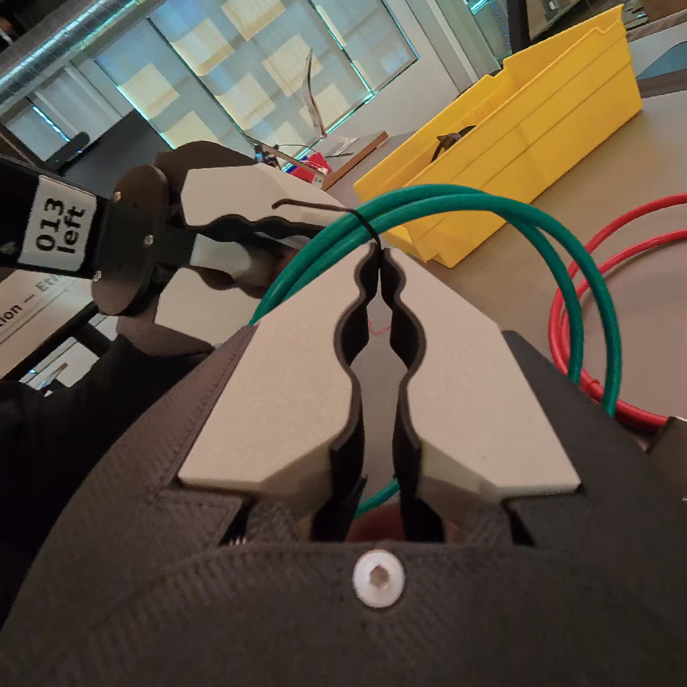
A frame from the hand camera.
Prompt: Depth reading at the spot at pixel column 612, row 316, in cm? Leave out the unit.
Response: 15.5

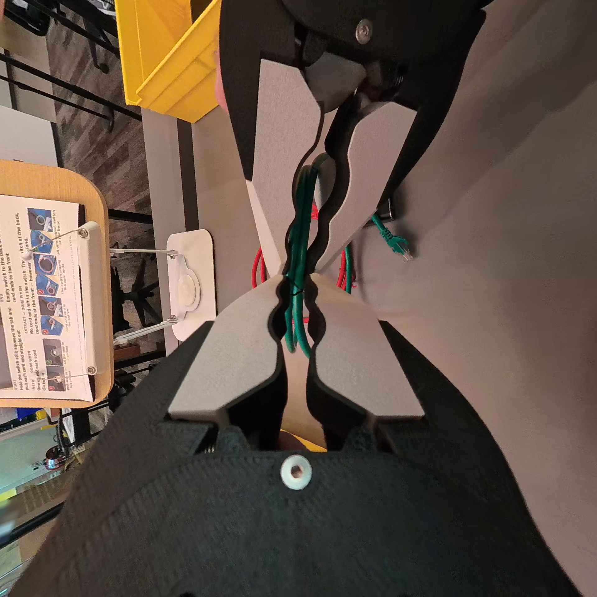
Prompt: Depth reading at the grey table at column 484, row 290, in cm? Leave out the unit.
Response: 21.9

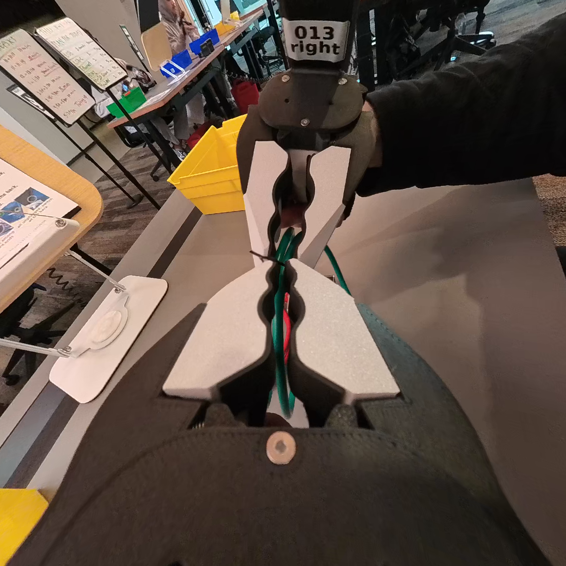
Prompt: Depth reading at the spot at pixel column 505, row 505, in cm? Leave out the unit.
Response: 4.4

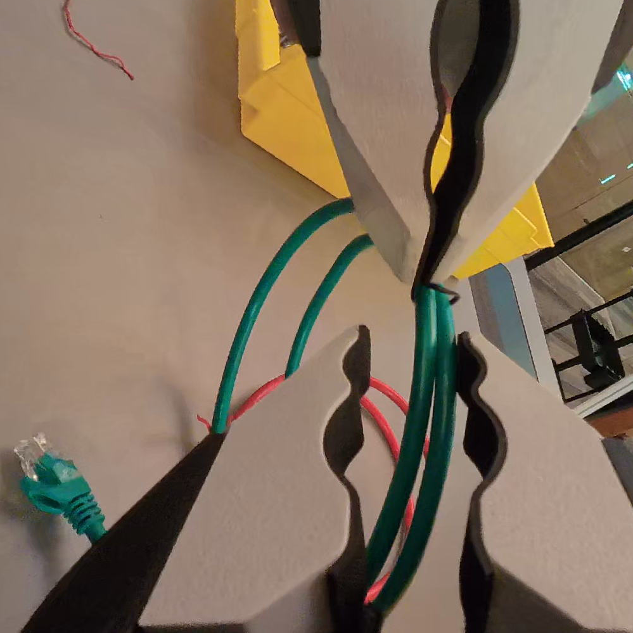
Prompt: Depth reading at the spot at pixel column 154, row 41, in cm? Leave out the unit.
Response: 37.3

